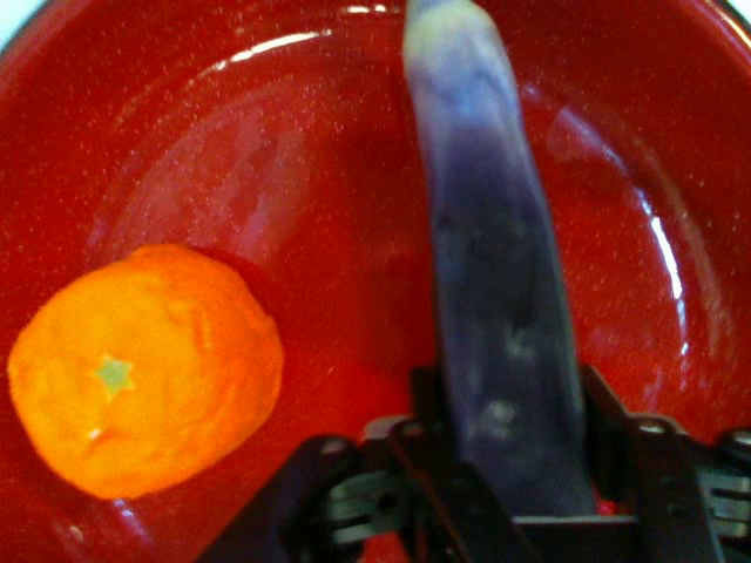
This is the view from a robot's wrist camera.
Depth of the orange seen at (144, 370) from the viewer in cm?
16.7 centimetres
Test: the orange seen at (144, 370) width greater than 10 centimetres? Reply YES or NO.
NO
